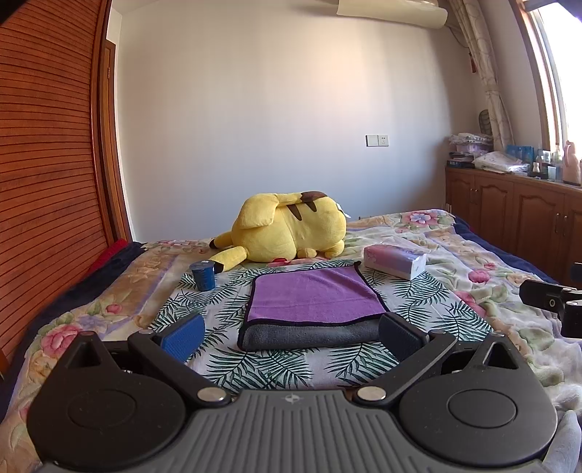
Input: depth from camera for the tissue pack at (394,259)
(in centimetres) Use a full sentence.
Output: The z-distance from the camera to the tissue pack at (394,259) is 65.9 cm.
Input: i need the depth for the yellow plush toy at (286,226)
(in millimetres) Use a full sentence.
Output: The range from the camera to the yellow plush toy at (286,226) is 882 mm.
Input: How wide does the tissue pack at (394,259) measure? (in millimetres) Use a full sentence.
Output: The tissue pack at (394,259) is roughly 77 mm across.
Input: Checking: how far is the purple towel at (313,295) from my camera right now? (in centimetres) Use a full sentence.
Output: In this image, the depth of the purple towel at (313,295) is roughly 60.7 cm.
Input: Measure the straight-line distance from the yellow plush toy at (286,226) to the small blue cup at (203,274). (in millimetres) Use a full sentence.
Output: As the crow flies, the yellow plush toy at (286,226) to the small blue cup at (203,274) is 332 mm.
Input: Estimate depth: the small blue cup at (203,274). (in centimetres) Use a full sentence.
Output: The depth of the small blue cup at (203,274) is 66.1 cm.
